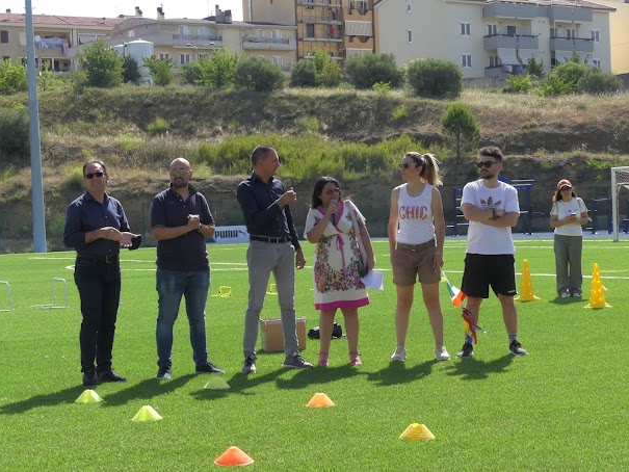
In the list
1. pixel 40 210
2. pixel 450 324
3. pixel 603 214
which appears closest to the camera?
pixel 450 324

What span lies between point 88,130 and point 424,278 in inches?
2519

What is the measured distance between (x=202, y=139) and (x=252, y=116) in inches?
211

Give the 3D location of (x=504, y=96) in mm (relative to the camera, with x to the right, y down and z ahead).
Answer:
(13067, -9605, 77905)

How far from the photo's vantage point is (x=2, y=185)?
2357 inches

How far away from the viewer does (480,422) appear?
25.2ft

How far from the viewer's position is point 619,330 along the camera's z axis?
12453 millimetres

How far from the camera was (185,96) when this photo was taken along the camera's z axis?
77.3 meters

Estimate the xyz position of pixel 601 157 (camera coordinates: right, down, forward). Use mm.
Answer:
(15811, -4326, 62561)

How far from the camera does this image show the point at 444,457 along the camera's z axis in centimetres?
670

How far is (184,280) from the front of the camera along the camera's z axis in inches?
409

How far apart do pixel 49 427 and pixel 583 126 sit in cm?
6305

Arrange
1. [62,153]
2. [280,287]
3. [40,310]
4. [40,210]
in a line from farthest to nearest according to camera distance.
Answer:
[62,153] → [40,210] → [40,310] → [280,287]

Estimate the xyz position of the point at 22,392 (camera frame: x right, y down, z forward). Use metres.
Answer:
(-2.51, 1.34, 9.69)

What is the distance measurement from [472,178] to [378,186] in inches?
200

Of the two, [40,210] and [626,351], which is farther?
[40,210]

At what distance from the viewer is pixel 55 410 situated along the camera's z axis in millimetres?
8767

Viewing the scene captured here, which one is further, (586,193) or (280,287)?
(586,193)

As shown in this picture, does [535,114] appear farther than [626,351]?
Yes

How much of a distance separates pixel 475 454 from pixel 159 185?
54.7m

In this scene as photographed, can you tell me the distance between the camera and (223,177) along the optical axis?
6135 cm

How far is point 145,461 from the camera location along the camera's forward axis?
6907mm

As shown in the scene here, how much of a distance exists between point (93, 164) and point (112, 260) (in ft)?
2.88
